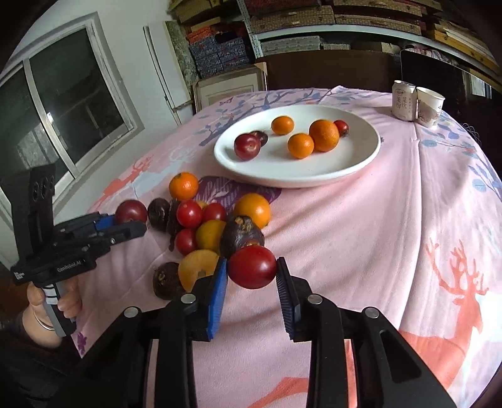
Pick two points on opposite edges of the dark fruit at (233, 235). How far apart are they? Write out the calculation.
Actual size ≈ 3.4 cm
Edge pixels: (220, 241), (257, 227)
Size in the image = sqrt((257 - 220)^2 + (241 - 227)^2) = 40 px
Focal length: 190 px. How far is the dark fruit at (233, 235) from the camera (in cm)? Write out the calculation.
Depth = focal length * actual size / size in the image = 190 * 3.4 / 40 = 16.1 cm
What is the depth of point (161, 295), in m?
0.160
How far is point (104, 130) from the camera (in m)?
0.981
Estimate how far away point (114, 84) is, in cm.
87.2
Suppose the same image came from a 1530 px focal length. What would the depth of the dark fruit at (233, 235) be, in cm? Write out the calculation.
Depth = focal length * actual size / size in the image = 1530 * 3.4 / 40 = 130.1 cm
